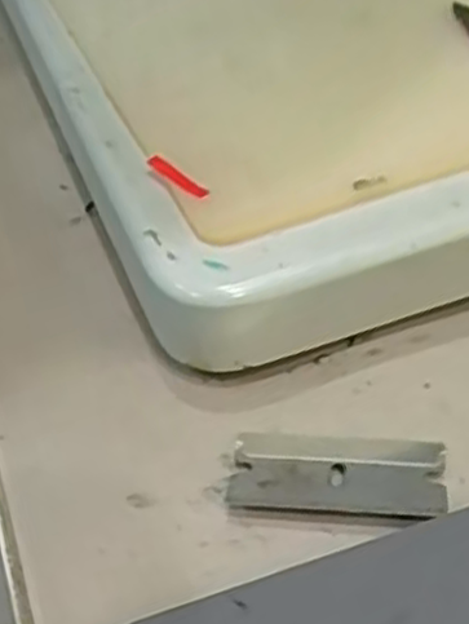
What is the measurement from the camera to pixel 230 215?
0.566ft

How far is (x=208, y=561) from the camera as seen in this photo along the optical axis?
0.485 feet

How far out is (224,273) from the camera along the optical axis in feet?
0.540

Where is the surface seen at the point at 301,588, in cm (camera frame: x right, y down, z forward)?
(1.1, 4.5, 13.8)

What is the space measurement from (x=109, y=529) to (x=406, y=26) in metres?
0.141

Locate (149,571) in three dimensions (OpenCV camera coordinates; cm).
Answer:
(-1.5, 4.5, 14.6)

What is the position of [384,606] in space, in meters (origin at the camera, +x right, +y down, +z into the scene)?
(0.024, 0.047, 0.133)

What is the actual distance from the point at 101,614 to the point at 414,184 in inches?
4.07

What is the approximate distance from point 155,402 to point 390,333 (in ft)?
0.167

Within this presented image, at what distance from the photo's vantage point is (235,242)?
0.558ft

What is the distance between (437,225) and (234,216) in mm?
40

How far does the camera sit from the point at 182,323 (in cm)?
16.7

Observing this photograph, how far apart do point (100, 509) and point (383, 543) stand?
51 mm

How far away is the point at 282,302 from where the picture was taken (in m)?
0.165

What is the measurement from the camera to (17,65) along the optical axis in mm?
270

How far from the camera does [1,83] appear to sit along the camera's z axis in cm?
27.0

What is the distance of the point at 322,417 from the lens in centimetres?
16.8
